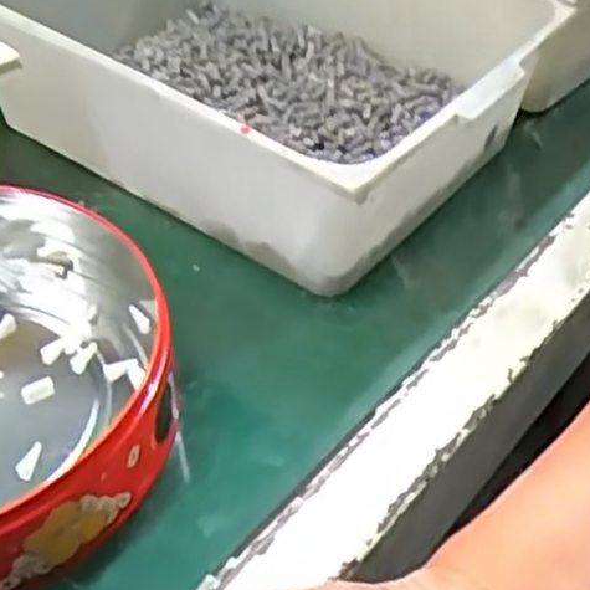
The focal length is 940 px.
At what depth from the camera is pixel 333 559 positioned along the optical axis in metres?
0.457

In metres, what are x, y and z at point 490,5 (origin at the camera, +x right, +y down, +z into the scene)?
(0.144, -0.214, 0.697)

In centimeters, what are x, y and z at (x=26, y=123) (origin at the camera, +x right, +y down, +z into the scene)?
(-19.2, -12.3, 70.7)

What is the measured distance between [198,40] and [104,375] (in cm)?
36.2

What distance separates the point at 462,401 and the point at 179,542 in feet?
0.574

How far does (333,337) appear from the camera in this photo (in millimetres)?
577

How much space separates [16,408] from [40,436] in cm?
2.6

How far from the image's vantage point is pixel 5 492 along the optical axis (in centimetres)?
50.1

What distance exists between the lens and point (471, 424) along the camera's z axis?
20.47 inches

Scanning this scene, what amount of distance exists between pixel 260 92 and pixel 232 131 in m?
0.217

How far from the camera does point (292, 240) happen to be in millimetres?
575

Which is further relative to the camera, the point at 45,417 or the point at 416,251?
the point at 416,251

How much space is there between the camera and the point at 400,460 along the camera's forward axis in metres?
0.500

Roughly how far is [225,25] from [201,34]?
0.079ft

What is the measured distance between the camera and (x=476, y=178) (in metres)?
0.700

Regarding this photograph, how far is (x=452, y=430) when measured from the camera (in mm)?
515

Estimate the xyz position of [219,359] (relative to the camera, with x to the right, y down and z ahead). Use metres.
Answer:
(-0.045, 0.039, 0.565)

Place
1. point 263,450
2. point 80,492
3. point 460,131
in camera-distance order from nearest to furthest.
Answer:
1. point 80,492
2. point 263,450
3. point 460,131

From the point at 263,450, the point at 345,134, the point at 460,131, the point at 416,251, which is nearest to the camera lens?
the point at 263,450

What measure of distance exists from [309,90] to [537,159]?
0.185 metres

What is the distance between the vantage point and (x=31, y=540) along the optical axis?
437 mm

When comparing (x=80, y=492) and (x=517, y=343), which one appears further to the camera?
(x=517, y=343)
